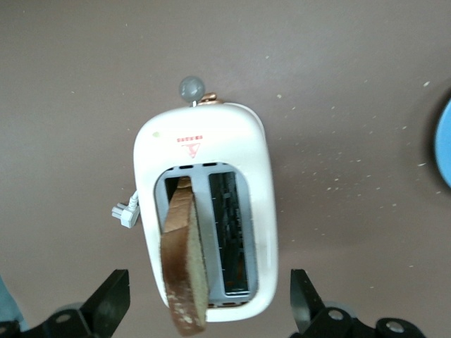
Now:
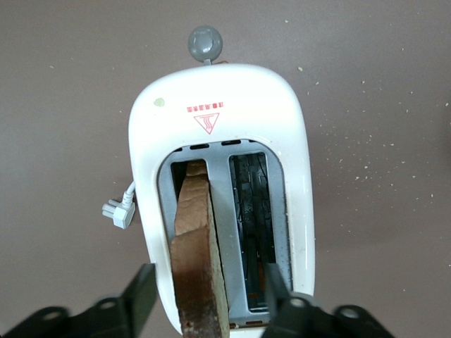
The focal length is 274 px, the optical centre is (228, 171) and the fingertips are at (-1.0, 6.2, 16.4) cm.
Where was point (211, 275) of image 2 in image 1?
[186, 260]
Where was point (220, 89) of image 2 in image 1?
[201, 125]
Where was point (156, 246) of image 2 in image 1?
[152, 241]
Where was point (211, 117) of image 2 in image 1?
[194, 146]
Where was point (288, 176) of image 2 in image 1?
[252, 190]
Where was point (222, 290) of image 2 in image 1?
[202, 276]
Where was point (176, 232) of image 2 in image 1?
[165, 230]
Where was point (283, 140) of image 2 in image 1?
[249, 163]
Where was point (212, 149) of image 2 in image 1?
[195, 169]
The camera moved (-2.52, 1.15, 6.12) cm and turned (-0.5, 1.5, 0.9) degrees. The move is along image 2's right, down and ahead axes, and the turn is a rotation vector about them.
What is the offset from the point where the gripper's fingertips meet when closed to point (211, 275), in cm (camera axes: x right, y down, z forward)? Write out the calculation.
In image 1: (186, 260)
Lens distortion: small
Without the rotation = (186, 260) rotated by (0.5, -1.5, -0.9) degrees = (180, 258)
Disparity in x = 180 - 211 = -31 px
Pixels from centre = 180 - 228 = -48 px
Depth = (focal length × move right - pixels from centre × move ahead) / disparity = (274 × (-2.52) - (-48) × 6.12) / (-31) = (-690.48 - (-293.76)) / (-31) = -396.72 / (-31) = 12.8 cm
Right of the camera = (x - centre x) × depth / focal length = (211 - 228) × 12.8 / 274 = -0.8 cm
Down from the camera = (y - centre y) × depth / focal length = (275 - 171) × 12.8 / 274 = 4.9 cm
Offset = (right, down, depth) - fingertips = (-0.8, 4.9, 12.8) - (-1.0, 6.2, 16.4) = (0.2, -1.3, -3.6) cm
Between the fingers? maybe
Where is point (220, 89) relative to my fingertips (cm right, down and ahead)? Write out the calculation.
In image 1: (201, 125)
Lens distortion: small
Without the rotation = (201, 125) rotated by (0.5, -1.5, -0.9) degrees = (193, 123)
Disparity in y = 123 - 89 = 34 px
Pixels from centre = 123 - 171 = -48 px
Depth = (focal length × move down - pixels from centre × move ahead) / disparity = (274 × 1.15 - (-48) × 6.12) / 34 = (315.1 - (-293.76)) / 34 = 608.86 / 34 = 17.9 cm
Right of the camera = (x - centre x) × depth / focal length = (220 - 228) × 17.9 / 274 = -0.5 cm
Down from the camera = (y - centre y) × depth / focal length = (89 - 171) × 17.9 / 274 = -5.4 cm
Offset = (right, down, depth) - fingertips = (-0.5, -5.4, 17.9) - (-1.0, 6.2, 16.4) = (0.5, -11.6, 1.5) cm
Between the fingers? no
